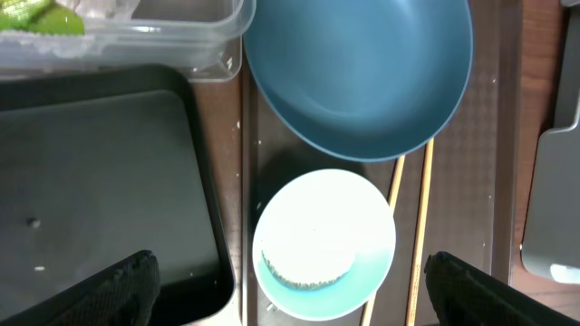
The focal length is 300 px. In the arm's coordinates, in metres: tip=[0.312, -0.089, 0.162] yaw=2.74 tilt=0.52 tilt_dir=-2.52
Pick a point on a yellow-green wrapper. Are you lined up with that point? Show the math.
Yellow-green wrapper: pixel (45, 19)
Going straight down, the gripper lands at: (235, 199)
Gap right in the picture ~ -0.092 m
Gap up in the picture ~ 0.094 m
Picture right, in the arm's axes = (cos(yaw), sin(yaw)) = (cos(2.74), sin(2.74)) = (-0.920, 0.391)
Picture up, in the arm's axes = (-sin(yaw), cos(yaw)) = (-0.391, -0.920)
Move = gap right * picture right + gap up * picture up = -0.092 * (-0.920, 0.391) + 0.094 * (-0.391, -0.920) = (0.048, -0.122) m
Goal = tip + move = (0.312, -0.089) + (0.048, -0.122) = (0.360, -0.211) m
Distance to move = sqrt(0.048**2 + (-0.122)**2) = 0.131 m
Lined up (within 0.02 m)? 0.131 >= 0.02, so no
